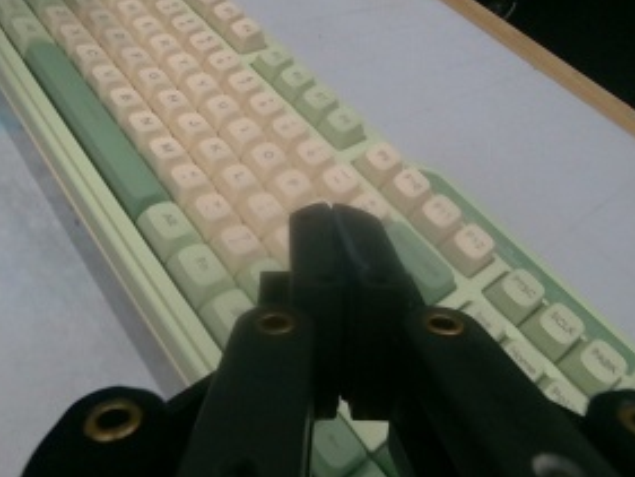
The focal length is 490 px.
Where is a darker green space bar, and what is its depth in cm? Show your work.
Position in the image: (127, 172)
Opposite edges: (77, 137), (108, 115)
Size in the image = √((108 − 77)² + (137 − 115)²) = 38 px
True size ≈ 1.7 cm
Distance from the camera = focal length × true size / size in the image = 490 × 1.7 / 38 = 21.9 cm
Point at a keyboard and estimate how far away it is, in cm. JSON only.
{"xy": [197, 136], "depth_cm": 22.2}
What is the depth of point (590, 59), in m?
1.574
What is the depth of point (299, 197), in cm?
21.1
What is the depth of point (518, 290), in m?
0.195
